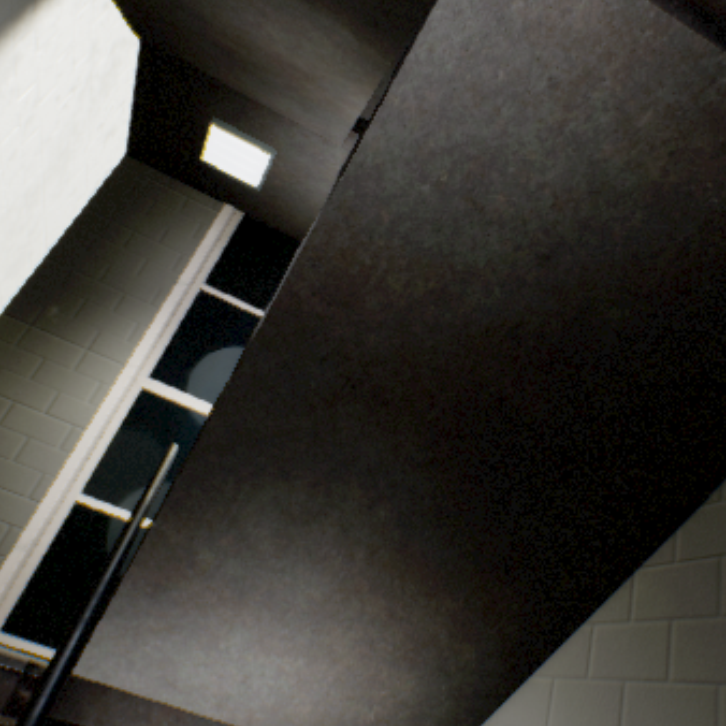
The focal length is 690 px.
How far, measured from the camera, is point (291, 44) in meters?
2.99

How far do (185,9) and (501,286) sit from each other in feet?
8.06

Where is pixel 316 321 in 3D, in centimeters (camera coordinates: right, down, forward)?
(-12, -13, 196)

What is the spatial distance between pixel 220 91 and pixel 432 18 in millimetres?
3680

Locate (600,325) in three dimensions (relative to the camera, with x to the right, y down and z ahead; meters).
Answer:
(0.67, -0.11, 1.87)

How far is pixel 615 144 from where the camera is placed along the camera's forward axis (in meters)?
1.56

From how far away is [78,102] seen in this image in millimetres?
4226

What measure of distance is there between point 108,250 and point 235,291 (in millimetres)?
1015

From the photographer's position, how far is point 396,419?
7.00 feet

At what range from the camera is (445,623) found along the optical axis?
2647mm

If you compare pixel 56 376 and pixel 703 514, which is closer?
pixel 703 514

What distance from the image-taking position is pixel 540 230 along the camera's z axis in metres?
1.72

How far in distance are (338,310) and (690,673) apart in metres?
1.43

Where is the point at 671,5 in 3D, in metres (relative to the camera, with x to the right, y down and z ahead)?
(0.71, -0.82, 1.39)

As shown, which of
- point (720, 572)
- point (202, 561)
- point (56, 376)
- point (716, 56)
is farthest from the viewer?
point (56, 376)

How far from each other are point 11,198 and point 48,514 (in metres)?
2.00

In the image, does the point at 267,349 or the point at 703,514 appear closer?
the point at 267,349

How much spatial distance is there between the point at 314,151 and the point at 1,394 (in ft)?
8.63

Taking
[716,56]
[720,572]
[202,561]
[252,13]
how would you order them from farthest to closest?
[252,13], [202,561], [720,572], [716,56]

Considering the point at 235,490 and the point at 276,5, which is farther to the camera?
the point at 276,5

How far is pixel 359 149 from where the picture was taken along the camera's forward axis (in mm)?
1655

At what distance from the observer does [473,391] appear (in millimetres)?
2044

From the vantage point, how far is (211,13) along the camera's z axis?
3.14 metres
